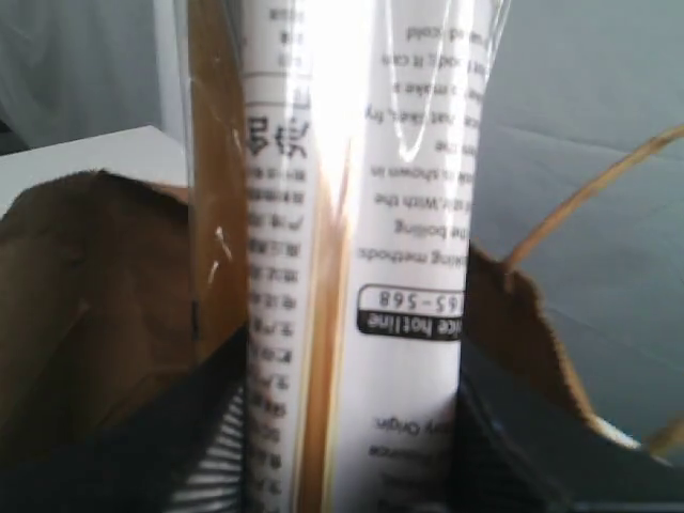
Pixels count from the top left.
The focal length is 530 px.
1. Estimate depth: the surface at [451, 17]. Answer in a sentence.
In this image, the depth of the surface at [451, 17] is roughly 8.0 centimeters.
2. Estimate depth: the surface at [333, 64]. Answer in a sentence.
In this image, the depth of the surface at [333, 64] is roughly 8.0 centimeters.
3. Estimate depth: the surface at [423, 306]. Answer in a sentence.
In this image, the depth of the surface at [423, 306] is roughly 8.4 centimeters.
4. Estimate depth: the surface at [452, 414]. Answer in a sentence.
In this image, the depth of the surface at [452, 414] is roughly 8.8 centimeters.
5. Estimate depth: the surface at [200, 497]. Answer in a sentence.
In this image, the depth of the surface at [200, 497] is roughly 6.2 centimeters.
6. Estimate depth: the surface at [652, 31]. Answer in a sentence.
In this image, the depth of the surface at [652, 31] is roughly 59.8 centimeters.
